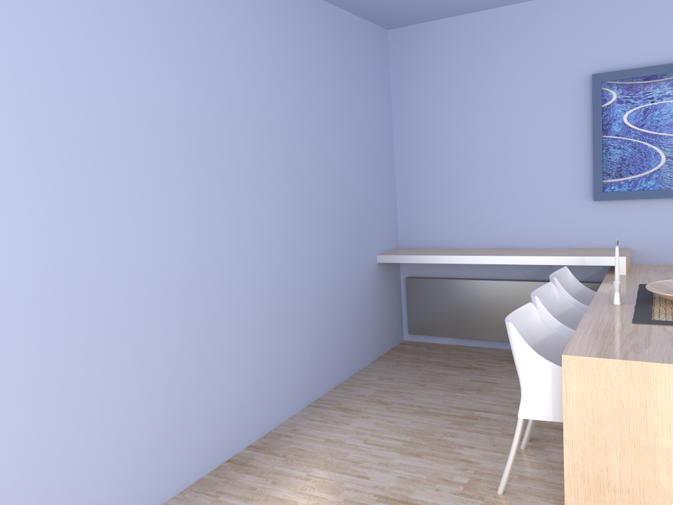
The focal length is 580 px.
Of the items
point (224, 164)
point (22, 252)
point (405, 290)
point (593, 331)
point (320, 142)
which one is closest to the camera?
point (22, 252)

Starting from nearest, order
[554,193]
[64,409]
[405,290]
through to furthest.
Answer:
[64,409], [554,193], [405,290]

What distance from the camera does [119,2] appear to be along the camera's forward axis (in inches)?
99.6

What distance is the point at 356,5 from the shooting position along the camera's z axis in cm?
418

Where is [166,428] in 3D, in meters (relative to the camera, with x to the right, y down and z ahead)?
(-0.81, 0.84, 2.77)

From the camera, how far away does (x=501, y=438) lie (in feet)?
10.5

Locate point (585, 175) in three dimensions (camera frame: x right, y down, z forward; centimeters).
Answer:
(185, -57, 433)

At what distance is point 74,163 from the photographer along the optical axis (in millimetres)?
2340

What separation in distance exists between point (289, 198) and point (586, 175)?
226cm

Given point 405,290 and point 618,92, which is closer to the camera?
point 618,92

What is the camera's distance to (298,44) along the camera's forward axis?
3740 mm

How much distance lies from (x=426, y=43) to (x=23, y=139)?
11.4ft

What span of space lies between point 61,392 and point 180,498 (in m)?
0.87

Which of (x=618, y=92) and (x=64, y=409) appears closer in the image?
(x=64, y=409)

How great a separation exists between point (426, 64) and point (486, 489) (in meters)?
3.38

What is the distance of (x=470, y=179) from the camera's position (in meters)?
4.75

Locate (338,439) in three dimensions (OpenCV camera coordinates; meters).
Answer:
(0.01, 1.06, 3.32)

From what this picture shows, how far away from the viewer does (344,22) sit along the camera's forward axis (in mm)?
4266

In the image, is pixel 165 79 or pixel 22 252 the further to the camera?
pixel 165 79

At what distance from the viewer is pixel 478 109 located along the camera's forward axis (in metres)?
4.64

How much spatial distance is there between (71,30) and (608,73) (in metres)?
3.48

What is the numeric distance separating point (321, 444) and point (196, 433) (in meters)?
0.72

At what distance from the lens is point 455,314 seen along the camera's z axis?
4893mm
